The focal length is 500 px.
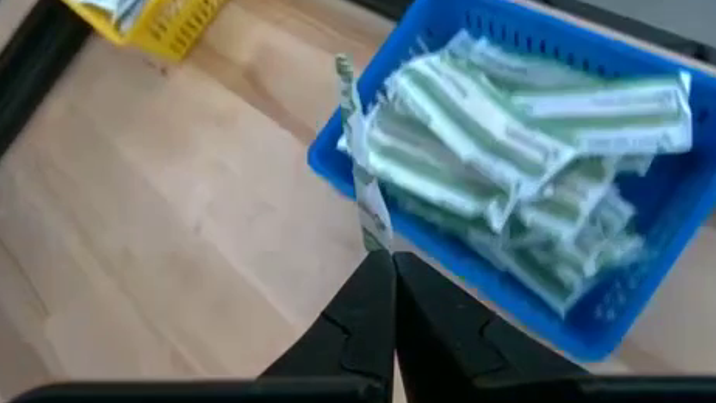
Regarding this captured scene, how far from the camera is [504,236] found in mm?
207

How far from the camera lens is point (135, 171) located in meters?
0.374

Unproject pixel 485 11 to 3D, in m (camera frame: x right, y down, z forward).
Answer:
(0.060, -0.089, 0.234)

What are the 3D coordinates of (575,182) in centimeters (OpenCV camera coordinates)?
(8.4, -0.8, 19.7)

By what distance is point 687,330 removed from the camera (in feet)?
0.703

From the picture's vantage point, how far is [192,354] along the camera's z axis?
309 mm

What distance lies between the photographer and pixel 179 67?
0.386 m

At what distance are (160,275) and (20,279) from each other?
145 millimetres

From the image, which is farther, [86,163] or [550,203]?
[86,163]

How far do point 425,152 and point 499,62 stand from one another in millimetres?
63

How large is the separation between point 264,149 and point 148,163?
0.103m

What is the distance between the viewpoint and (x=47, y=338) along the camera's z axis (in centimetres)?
36.2

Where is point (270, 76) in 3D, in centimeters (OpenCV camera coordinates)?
(-6.1, -8.7, 34.6)

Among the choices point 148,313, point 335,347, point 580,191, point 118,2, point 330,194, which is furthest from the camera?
point 118,2

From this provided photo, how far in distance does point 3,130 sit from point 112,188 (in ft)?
0.516

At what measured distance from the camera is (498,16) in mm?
230

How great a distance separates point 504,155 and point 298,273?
5.71 inches

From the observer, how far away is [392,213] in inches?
8.68

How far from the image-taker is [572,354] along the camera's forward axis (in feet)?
0.586

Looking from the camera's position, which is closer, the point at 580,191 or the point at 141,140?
the point at 580,191

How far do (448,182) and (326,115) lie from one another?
0.133 m

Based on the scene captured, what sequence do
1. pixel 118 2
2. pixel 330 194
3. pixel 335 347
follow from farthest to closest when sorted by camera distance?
1. pixel 118 2
2. pixel 330 194
3. pixel 335 347

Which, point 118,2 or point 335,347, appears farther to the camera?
point 118,2
